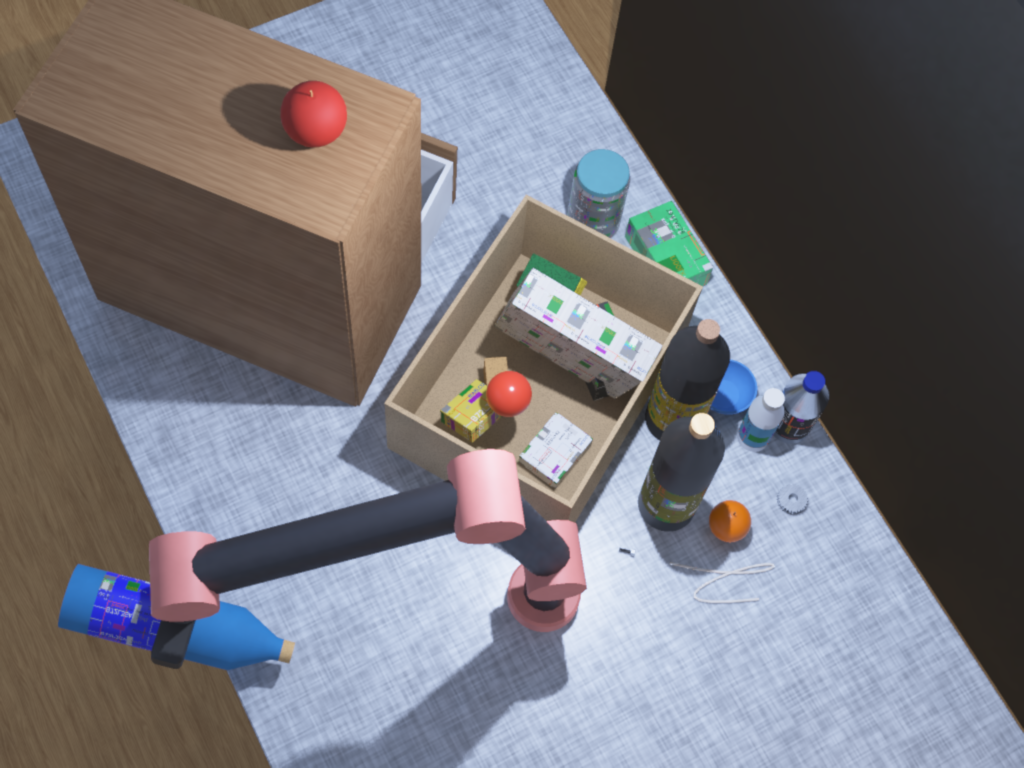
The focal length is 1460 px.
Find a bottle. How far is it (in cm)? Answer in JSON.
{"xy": [688, 376], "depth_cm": 201.4}
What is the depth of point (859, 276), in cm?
260.2
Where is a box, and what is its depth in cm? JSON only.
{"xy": [469, 412], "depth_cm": 213.7}
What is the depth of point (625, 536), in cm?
216.5
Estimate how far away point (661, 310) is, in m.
2.257
